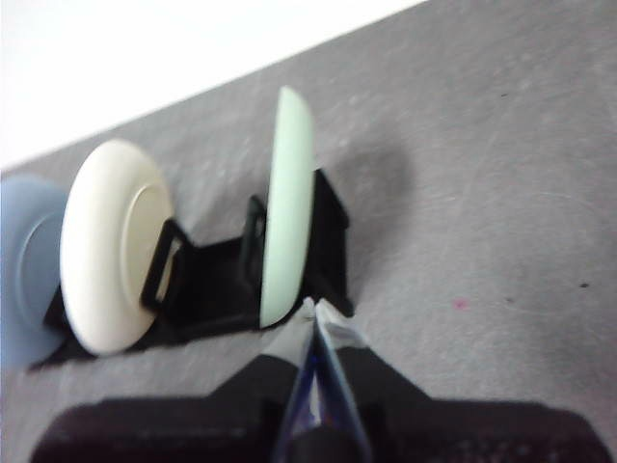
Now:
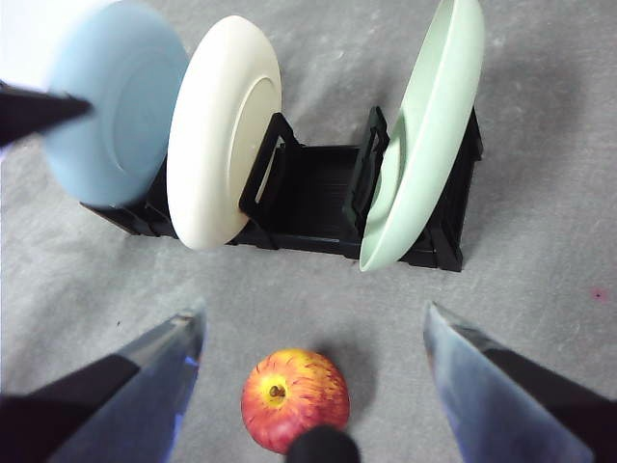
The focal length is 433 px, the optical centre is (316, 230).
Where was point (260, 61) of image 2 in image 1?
[144, 172]
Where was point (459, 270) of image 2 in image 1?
[351, 315]
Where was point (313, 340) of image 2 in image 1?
hidden
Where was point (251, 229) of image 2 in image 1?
[157, 329]
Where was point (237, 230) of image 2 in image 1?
[143, 330]
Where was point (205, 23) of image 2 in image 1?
hidden
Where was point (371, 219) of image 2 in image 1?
[268, 290]
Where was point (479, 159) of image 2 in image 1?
[347, 226]
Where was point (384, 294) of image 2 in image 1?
hidden
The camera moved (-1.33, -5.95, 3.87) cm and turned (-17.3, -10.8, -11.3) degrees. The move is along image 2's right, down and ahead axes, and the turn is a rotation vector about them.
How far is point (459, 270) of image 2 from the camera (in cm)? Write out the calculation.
In image 1: (351, 315)
Lens distortion: small
Corrected for the turn = (351, 315) rotated by (17.3, 10.8, 11.3) degrees = (429, 198)
Shift in y = 198 − 270 = -72 px
Pixels from centre = 198 − 230 = -32 px
Depth = (focal length × move down − pixels from centre × move ahead) / shift = (433 × (-5.95) − (-32) × 3.87) / (-72) = (-2576.35 − (-123.84)) / (-72) = -2452.51 / (-72) = 34.1 cm
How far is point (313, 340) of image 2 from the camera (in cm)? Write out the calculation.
In image 1: hidden, so can't triangulate
Estimated depth ≈ 37.1 cm
